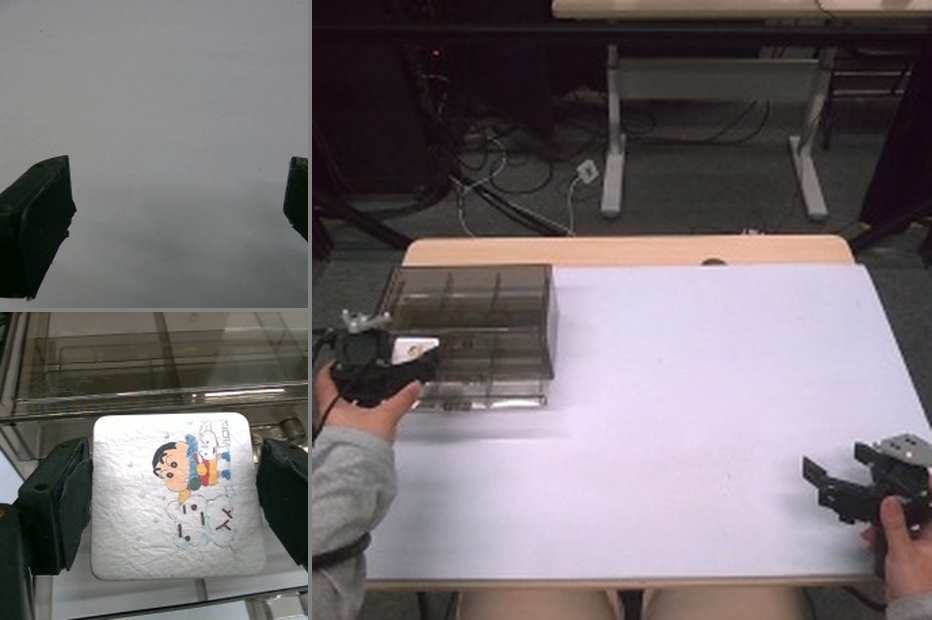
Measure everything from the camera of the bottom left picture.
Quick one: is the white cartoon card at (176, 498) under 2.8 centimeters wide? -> No.
